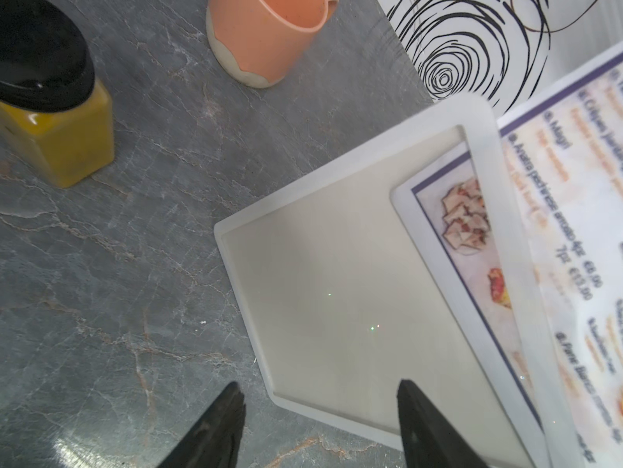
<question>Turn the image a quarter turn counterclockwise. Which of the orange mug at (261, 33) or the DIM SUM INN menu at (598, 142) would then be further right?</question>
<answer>The DIM SUM INN menu.</answer>
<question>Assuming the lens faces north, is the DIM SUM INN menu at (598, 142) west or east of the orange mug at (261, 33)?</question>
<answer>East.</answer>
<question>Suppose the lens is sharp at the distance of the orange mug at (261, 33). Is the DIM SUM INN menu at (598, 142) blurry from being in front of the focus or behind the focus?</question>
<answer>In front of the focus.</answer>
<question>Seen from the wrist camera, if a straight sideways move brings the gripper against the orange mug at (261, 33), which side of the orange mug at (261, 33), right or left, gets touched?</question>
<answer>Right.</answer>
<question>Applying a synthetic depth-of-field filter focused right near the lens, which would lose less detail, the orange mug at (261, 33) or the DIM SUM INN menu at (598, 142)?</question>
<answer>The DIM SUM INN menu.</answer>
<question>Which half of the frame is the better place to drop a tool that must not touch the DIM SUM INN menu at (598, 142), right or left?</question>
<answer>Left.</answer>
